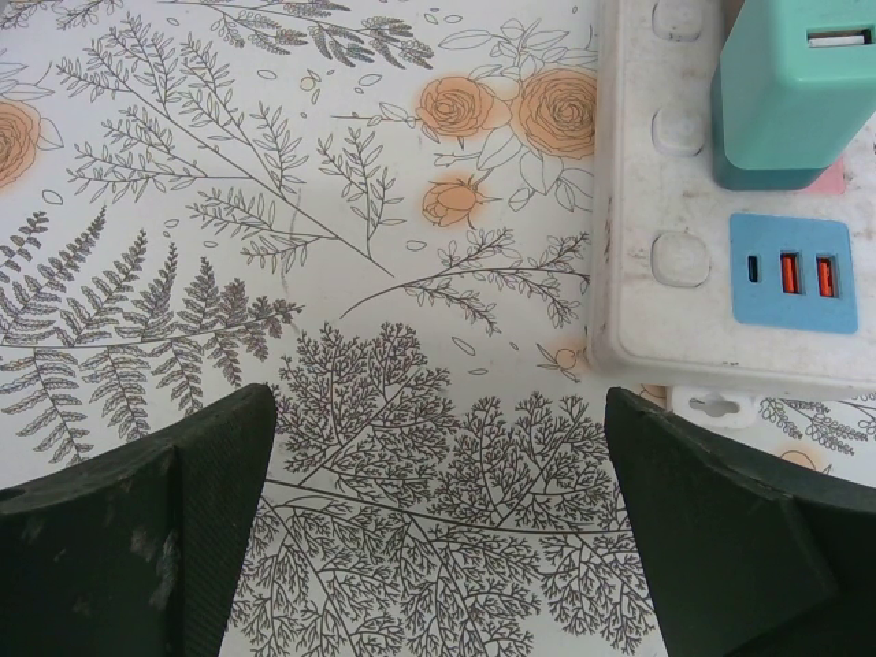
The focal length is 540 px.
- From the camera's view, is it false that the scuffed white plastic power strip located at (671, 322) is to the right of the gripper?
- no
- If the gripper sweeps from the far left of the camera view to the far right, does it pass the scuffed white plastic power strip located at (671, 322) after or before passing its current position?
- after
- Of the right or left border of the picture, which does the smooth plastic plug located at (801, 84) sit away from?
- left
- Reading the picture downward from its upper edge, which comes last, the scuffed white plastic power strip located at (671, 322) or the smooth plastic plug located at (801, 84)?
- the scuffed white plastic power strip
